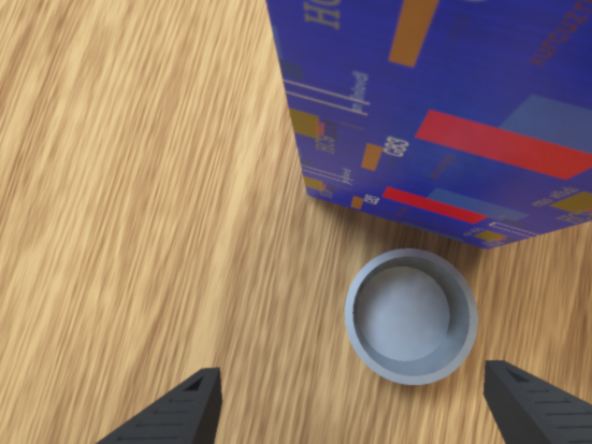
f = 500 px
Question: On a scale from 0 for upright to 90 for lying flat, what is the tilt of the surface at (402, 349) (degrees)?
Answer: 90°.

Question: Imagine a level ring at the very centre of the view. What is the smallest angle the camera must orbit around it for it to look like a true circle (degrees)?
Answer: 9°.

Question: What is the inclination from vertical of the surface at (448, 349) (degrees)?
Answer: 8°.

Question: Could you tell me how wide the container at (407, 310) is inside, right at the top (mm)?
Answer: 39 millimetres.

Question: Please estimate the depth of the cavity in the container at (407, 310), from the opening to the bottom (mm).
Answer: 18 millimetres.

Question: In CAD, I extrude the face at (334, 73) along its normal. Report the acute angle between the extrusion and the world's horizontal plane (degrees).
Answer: 0°.

